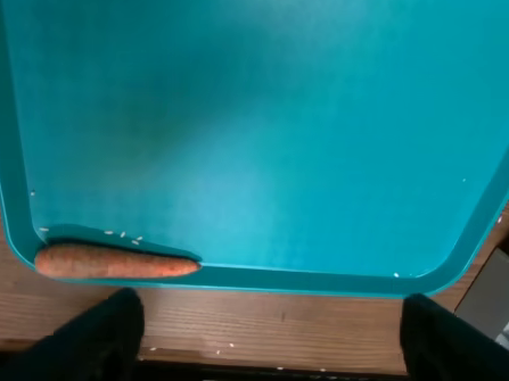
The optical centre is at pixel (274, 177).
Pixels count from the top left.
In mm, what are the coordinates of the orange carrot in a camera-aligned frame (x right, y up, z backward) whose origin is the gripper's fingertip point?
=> -129, -37, -206
